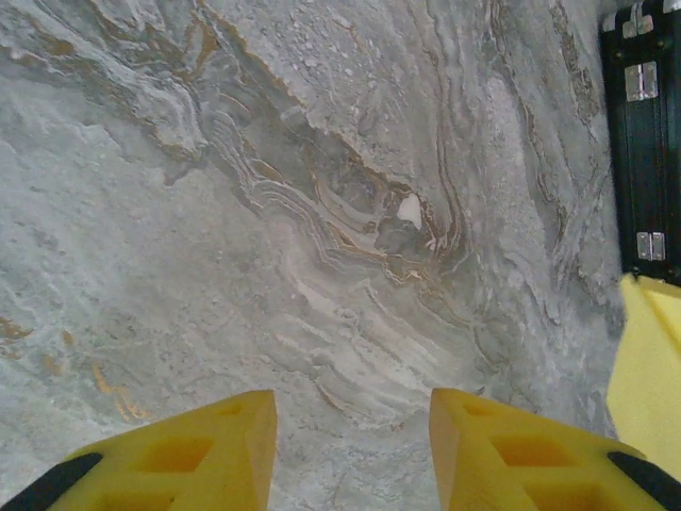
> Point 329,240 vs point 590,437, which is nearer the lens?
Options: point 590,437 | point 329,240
point 590,437
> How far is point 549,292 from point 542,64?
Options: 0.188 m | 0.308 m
0.188 m
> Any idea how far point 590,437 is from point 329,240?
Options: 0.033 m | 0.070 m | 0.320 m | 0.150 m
0.150 m
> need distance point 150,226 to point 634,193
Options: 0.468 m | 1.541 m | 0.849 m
0.468 m
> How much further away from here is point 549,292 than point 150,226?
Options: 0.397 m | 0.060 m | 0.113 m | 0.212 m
0.212 m
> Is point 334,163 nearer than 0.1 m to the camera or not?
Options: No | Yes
No
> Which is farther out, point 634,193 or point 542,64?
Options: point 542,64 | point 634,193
point 634,193
